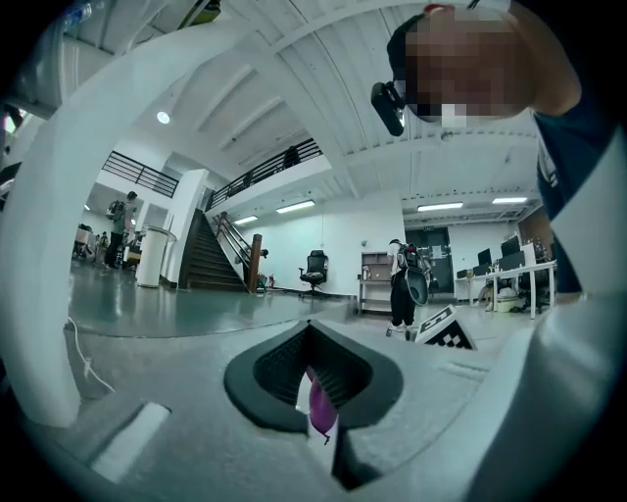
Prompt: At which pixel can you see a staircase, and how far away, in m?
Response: (212, 260), 2.97 m

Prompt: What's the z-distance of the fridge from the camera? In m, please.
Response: I can't find the fridge in this picture.

